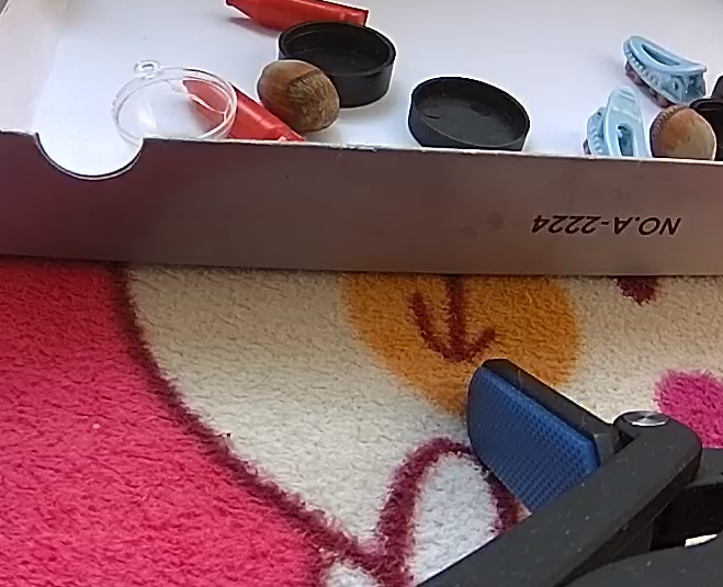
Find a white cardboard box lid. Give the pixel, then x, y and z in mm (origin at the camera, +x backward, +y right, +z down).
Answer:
[432, 230], at (-171, 15, -13)

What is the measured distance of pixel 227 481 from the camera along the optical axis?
5.52 inches

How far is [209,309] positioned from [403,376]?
0.04m

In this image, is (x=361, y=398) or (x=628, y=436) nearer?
(x=628, y=436)

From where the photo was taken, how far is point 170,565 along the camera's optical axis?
5.02 inches

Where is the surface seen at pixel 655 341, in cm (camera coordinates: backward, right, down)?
(-17.8, 6.7, 1.2)

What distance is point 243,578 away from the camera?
0.13 metres

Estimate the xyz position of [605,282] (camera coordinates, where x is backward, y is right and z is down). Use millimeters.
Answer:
(-189, 58, -1)

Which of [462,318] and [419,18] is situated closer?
[462,318]

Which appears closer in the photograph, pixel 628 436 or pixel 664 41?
pixel 628 436

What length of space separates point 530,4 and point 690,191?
0.15m

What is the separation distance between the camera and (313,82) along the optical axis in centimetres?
20.3

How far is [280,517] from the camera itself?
0.14 m

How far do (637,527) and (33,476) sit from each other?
10.1cm

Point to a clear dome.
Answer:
(177, 104)

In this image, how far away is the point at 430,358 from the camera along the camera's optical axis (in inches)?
6.57

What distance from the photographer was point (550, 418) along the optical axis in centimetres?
11.9

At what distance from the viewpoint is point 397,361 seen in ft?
0.54

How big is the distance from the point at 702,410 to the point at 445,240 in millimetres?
68
